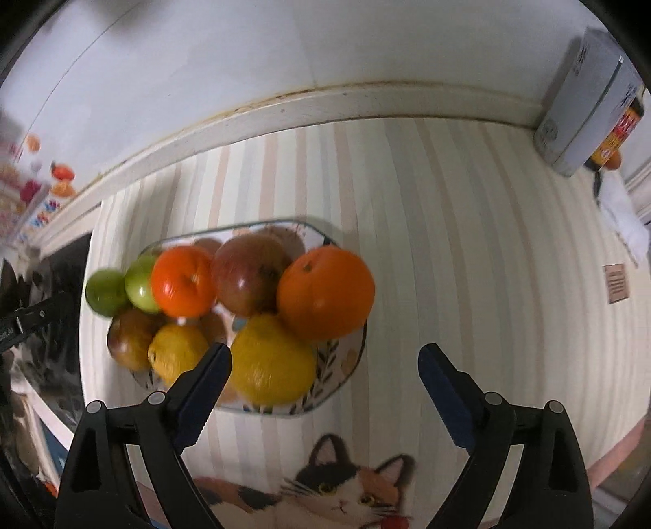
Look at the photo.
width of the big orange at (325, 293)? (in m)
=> 0.062 meters
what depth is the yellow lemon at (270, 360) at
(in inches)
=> It's about 5.6 inches away.
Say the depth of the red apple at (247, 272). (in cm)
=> 15.8 centimeters or so.
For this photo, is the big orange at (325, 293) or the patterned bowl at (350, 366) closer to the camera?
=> the big orange
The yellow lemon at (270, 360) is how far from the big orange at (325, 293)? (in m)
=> I'd say 0.053 meters.
